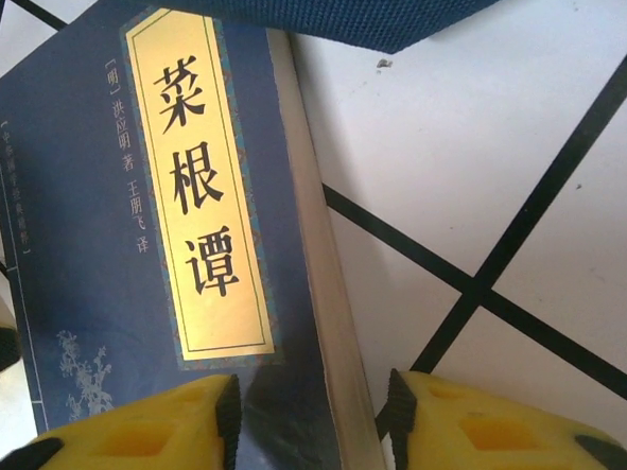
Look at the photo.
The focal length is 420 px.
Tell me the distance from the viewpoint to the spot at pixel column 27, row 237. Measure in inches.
I'd estimate 5.7 in.

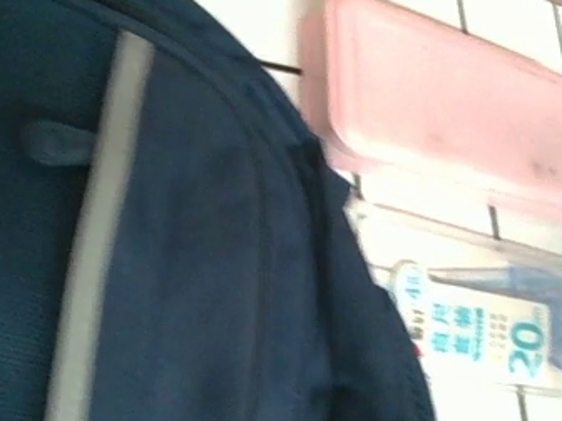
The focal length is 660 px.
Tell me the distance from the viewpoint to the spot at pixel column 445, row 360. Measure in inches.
I'd estimate 13.4 in.

